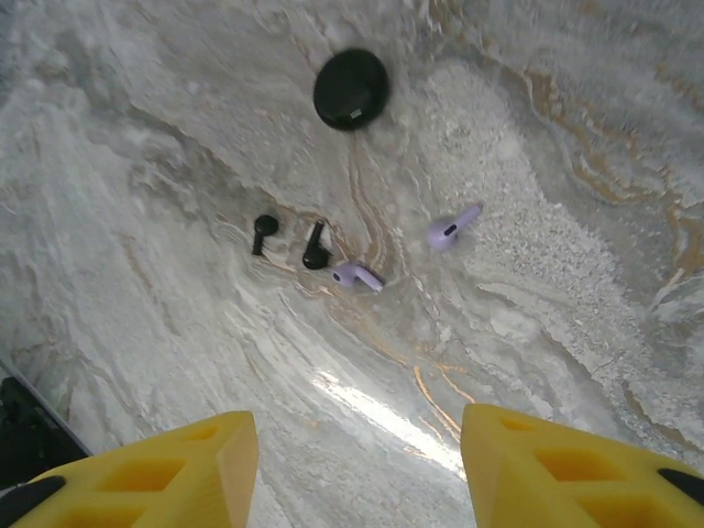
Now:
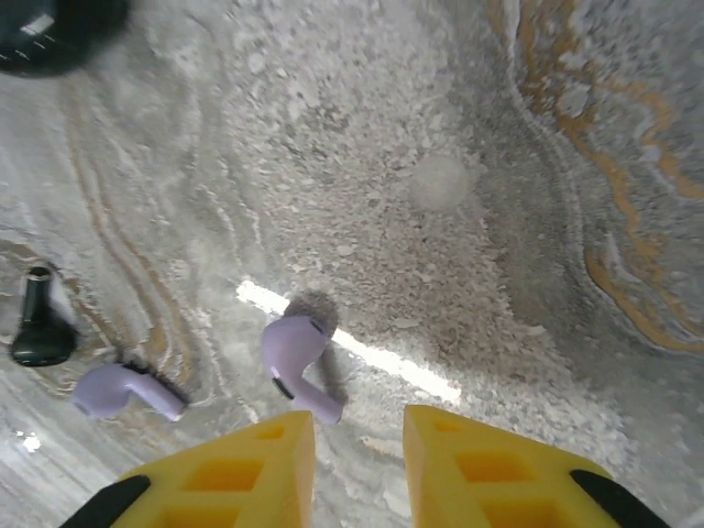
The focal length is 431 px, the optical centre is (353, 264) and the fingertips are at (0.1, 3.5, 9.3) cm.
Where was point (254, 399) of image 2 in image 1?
[420, 274]
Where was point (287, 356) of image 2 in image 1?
[439, 245]
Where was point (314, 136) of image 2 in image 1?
[456, 140]
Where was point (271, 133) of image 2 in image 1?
[438, 142]
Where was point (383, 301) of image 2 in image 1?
[487, 205]
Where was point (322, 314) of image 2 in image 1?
[458, 217]
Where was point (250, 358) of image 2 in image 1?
[420, 249]
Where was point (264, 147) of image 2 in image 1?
[435, 148]
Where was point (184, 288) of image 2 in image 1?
[391, 218]
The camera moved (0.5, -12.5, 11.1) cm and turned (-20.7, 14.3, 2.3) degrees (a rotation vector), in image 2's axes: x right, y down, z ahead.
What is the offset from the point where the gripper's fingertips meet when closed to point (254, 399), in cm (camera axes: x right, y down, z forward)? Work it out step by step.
Match in image 1: (420, 274)
Lens distortion: small
Without the rotation = (420, 274) rotated by (20.7, -14.3, -2.3) degrees = (308, 112)
Disparity in y = 112 − 399 = -287 px
Pixels from centre = 112 − 264 = -152 px
Depth = (focal length × move down − pixels from centre × move ahead) ÷ disparity = (431 × (-12.5) − (-152) × 11.1) ÷ (-287) = (-5387.5 − (-1687.2)) ÷ (-287) = -3700.3 ÷ (-287) = 12.9 cm
Right of the camera = (x − centre x) × depth ÷ focal length = (254 − 353) × 12.9 ÷ 431 = -3.0 cm
Down from the camera = (y − centre y) × depth ÷ focal length = (399 − 264) × 12.9 ÷ 431 = 4.0 cm
Offset = (right, down, depth) − fingertips = (-3.0, 4.0, 12.9) − (0.1, 3.5, 9.3) = (-3.1, 0.5, 3.6) cm
Is that point where the fingertips would close? no
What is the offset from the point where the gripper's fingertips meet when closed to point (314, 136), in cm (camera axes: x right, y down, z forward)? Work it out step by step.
Match in image 1: (456, 140)
Lens distortion: small
Without the rotation = (456, 140) rotated by (20.7, -14.3, -2.3) degrees = (345, -54)
Disparity in y = -54 − 136 = -190 px
Pixels from centre = -54 − 264 = -318 px
Depth = (focal length × move down − pixels from centre × move ahead) ÷ disparity = (431 × (-12.5) − (-318) × 11.1) ÷ (-190) = (-5387.5 − (-3529.8)) ÷ (-190) = -1857.7 ÷ (-190) = 9.8 cm
Right of the camera = (x − centre x) × depth ÷ focal length = (314 − 353) × 9.8 ÷ 431 = -0.9 cm
Down from the camera = (y − centre y) × depth ÷ focal length = (136 − 264) × 9.8 ÷ 431 = -2.9 cm
Offset = (right, down, depth) − fingertips = (-0.9, -2.9, 9.8) − (0.1, 3.5, 9.3) = (-1.0, -6.4, 0.5) cm
Is that point where the fingertips would close? no
